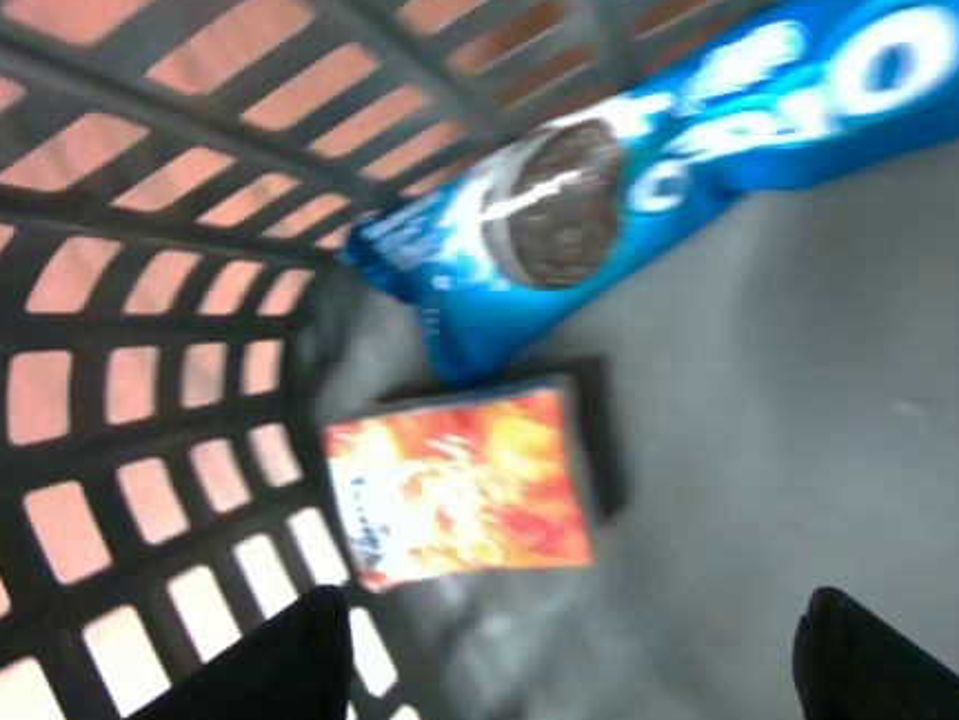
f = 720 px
The remaining forward travel before the fingers are even with the packet at <458, 472> is 101 millimeters.
Along its own axes, the gripper should go toward the Oreo pack by 78 millimeters right and 64 millimeters up.
The horizontal offset in the image from the tool tip to the packet at <458, 472> is 31 millimeters left.
Along where the gripper points, the separation between its tips and the Oreo pack is 113 millimeters.
